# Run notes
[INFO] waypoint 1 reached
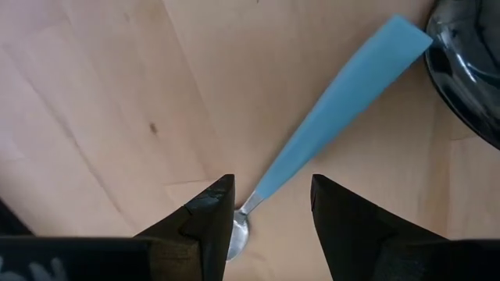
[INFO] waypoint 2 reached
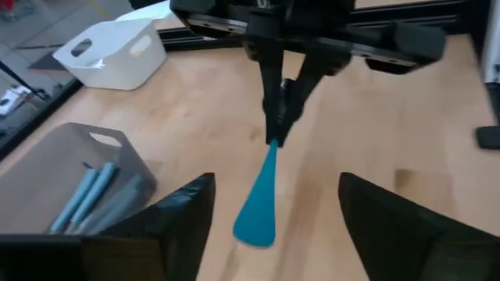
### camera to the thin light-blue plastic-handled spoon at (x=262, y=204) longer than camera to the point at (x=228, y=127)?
No

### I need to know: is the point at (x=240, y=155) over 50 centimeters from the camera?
No

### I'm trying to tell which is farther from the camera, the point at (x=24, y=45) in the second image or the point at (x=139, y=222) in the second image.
The point at (x=24, y=45) in the second image

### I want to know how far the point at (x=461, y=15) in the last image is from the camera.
~34.8 centimeters

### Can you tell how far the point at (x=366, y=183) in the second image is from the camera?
~9.1 centimeters

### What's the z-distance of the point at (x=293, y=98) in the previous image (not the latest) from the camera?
~10.5 centimeters

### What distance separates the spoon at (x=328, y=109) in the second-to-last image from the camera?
~9.7 centimeters

